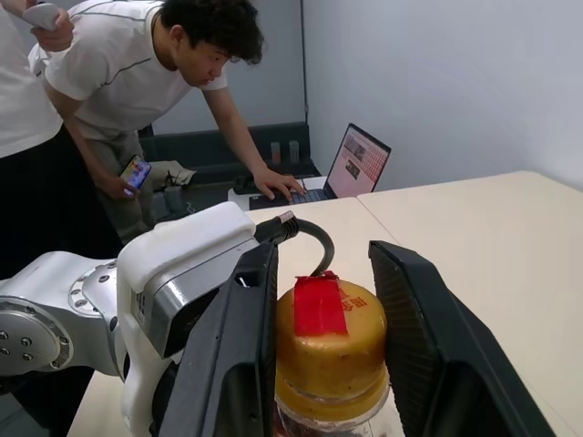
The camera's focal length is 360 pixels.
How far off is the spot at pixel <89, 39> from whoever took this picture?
About 83.6cm

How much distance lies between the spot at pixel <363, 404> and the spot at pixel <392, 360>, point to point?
About 1.3cm

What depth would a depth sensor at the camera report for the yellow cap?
About 7.7cm

